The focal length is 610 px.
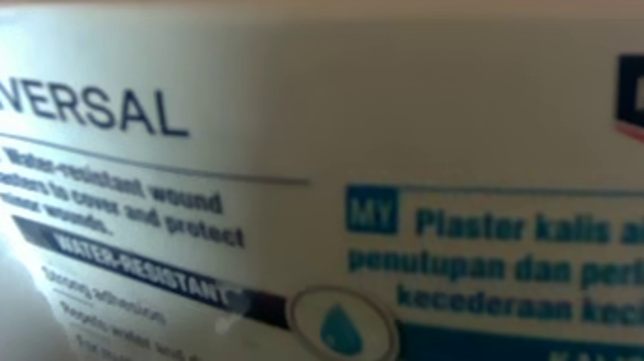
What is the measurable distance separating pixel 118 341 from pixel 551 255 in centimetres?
4.3

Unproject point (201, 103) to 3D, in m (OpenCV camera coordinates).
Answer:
(-0.010, -0.006, 0.048)

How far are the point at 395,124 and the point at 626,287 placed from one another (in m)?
0.022

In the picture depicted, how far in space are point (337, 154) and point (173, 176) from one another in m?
0.015

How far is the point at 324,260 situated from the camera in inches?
2.05

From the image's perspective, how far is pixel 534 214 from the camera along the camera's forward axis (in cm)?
4.7

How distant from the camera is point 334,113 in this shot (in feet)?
0.153

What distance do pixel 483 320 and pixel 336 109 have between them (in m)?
0.022

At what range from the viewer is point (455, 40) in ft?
0.141

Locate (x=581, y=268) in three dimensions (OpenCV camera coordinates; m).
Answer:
(0.020, 0.007, 0.048)

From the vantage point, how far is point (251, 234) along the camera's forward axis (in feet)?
0.172

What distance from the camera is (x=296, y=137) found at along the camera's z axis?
0.157 ft

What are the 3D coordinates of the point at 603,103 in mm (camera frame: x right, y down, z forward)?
(20, -5, 42)

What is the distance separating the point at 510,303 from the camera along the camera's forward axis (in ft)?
0.165

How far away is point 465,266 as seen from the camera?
0.163 feet

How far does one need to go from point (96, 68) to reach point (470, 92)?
0.030m

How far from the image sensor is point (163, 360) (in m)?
0.063
